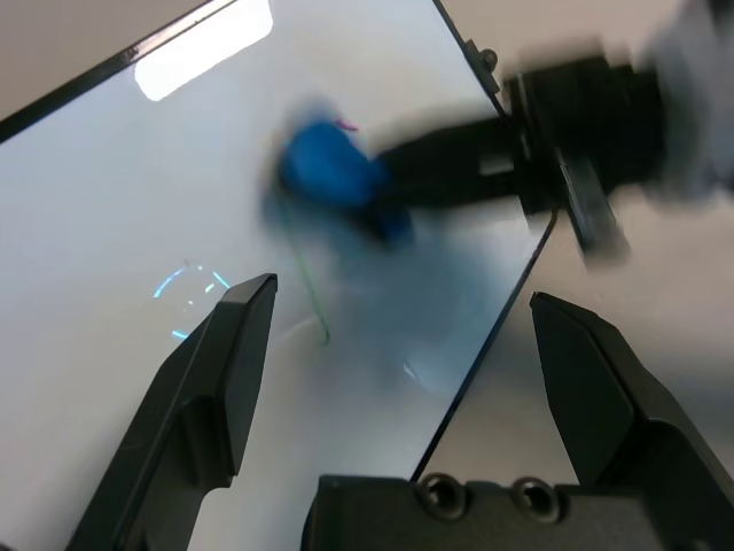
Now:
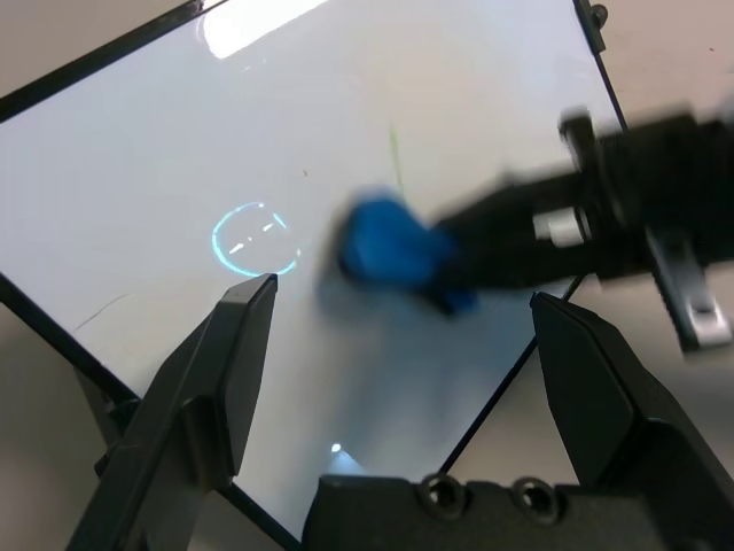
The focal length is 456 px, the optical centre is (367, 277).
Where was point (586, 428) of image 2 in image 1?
on the gripper
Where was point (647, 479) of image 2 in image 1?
on the gripper
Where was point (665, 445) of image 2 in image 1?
on the gripper
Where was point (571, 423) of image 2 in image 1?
on the gripper
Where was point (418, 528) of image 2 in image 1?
on the gripper
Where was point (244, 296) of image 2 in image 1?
on the gripper
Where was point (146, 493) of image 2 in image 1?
on the gripper
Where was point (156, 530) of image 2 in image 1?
on the gripper
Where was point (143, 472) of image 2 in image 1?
on the gripper
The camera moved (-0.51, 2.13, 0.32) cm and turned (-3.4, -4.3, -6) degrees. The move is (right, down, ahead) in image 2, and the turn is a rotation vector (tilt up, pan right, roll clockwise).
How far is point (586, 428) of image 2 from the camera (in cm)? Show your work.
In image 1: it moves with the camera, so can't triangulate
Depth by eye: about 9.3 cm
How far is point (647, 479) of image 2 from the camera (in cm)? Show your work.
In image 1: it moves with the camera, so can't triangulate
Depth by eye: about 8.1 cm
